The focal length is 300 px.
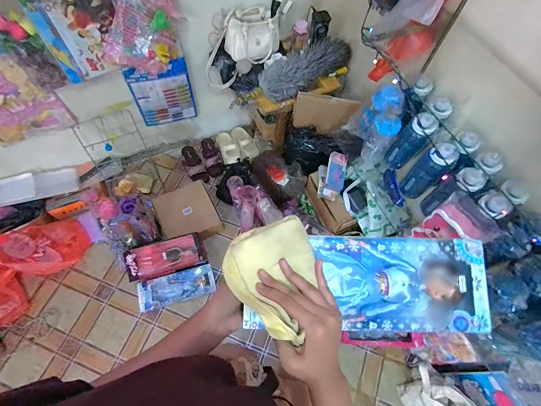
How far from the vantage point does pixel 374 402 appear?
47.40 inches

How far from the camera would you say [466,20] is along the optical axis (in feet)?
2.576

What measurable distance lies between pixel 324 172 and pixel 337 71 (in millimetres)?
419

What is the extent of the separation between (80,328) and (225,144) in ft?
3.644

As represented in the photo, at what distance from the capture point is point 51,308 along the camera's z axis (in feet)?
4.401

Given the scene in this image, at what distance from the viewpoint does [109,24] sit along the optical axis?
3.229ft

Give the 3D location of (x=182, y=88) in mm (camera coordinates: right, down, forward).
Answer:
(-393, -510, 1349)

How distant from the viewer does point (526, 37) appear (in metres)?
0.710

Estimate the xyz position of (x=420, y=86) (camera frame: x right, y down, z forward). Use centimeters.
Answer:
(45.0, -34.9, 91.6)

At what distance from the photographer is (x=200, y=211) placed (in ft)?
5.104

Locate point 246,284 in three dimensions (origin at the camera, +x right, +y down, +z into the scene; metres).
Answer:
(-0.029, 0.100, 0.370)

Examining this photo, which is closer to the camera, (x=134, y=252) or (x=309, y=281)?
(x=309, y=281)

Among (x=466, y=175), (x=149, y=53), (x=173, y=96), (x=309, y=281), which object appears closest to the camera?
(x=309, y=281)

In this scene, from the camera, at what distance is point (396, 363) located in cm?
125.8

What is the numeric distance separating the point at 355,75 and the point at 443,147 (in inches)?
25.96

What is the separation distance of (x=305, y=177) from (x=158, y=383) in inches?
42.43

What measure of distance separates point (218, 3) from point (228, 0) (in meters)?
0.043

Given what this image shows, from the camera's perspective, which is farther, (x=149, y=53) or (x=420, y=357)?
(x=420, y=357)

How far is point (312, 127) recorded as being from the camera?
124.8cm

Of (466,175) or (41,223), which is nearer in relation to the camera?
(466,175)

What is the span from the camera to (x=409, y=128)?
907 mm

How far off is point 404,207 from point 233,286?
3.323ft

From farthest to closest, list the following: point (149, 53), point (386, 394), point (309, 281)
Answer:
point (386, 394) > point (149, 53) > point (309, 281)
